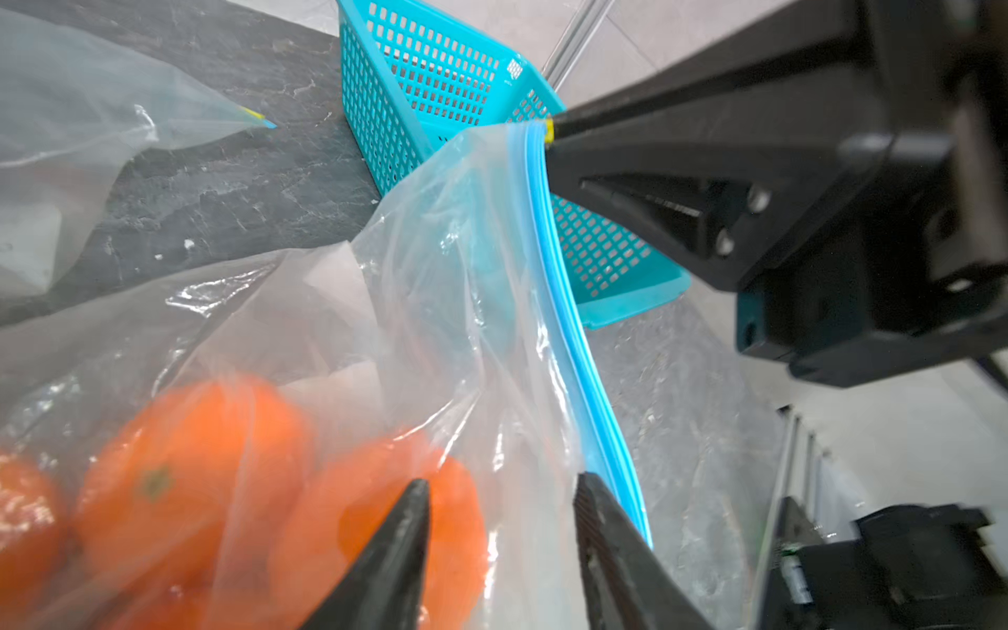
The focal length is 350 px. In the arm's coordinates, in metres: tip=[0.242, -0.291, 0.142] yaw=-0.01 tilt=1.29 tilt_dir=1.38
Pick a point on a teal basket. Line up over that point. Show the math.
Teal basket: at (432, 80)
Going straight down, the gripper lands at: (368, 574)
Gap right in the image: about -0.056 m (measured in the arm's xy plane; from this camera angle, the point appears right of the landing spot)
Gap up in the image: about 0.421 m
Image right, in the arm's axes = (cos(yaw), sin(yaw)) = (cos(-0.01), sin(-0.01)) = (1.000, -0.010)
Image up, in the arm's axes = (-sin(yaw), cos(yaw)) = (0.010, 1.000)
Move = gap right * image right + gap up * image up = -0.056 * (1.000, -0.010) + 0.421 * (0.010, 1.000) = (-0.052, 0.422) m
Goal = tip + move = (0.242, -0.291) + (-0.052, 0.422) = (0.190, 0.131) m
Distance to move = sqrt((-0.052)^2 + 0.422^2) = 0.425 m
Lined up already (within 0.02 m)? 0.425 >= 0.02, so no
